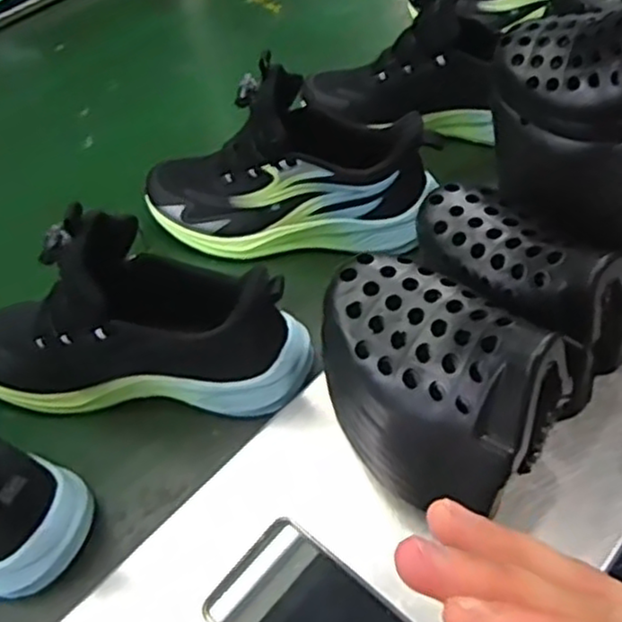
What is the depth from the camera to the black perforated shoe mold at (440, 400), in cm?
42.7
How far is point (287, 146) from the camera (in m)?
0.564
